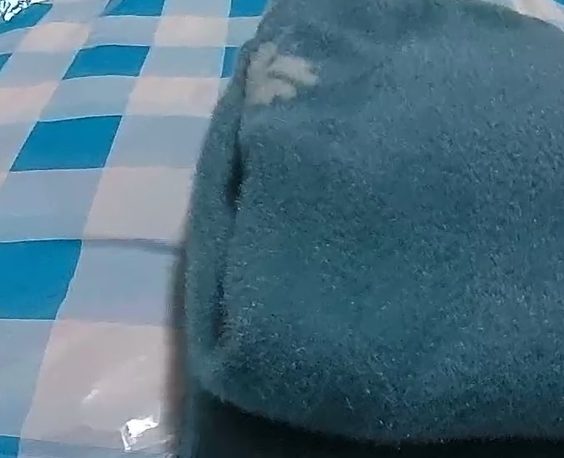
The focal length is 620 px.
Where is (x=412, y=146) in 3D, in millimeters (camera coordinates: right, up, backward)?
(49, 32, -234)

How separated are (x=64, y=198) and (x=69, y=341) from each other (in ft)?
0.324

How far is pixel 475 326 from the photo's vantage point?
17.9 centimetres

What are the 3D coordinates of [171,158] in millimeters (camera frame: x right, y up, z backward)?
(-59, 39, -335)

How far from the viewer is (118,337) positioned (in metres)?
0.237

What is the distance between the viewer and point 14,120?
1.229 feet

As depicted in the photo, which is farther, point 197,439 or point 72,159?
point 72,159

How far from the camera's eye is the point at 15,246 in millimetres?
279

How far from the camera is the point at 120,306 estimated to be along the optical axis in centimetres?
25.0

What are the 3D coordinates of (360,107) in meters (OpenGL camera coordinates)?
(0.032, 0.050, -0.251)

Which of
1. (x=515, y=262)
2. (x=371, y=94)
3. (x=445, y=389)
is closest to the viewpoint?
(x=445, y=389)

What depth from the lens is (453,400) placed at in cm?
16.6

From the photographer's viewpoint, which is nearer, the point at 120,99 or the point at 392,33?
the point at 392,33

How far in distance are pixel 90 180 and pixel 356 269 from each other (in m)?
0.182

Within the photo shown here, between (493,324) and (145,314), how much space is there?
138 millimetres

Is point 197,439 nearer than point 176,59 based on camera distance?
Yes

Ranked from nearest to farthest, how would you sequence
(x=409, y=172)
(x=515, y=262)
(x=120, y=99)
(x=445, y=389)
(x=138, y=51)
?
1. (x=445, y=389)
2. (x=515, y=262)
3. (x=409, y=172)
4. (x=120, y=99)
5. (x=138, y=51)

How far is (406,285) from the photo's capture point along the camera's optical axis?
0.191 meters

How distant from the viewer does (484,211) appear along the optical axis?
0.703 feet

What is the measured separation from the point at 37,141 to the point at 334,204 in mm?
224

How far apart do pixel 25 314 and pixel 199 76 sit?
0.226 meters

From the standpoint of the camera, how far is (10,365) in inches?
8.81

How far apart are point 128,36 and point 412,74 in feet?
0.896
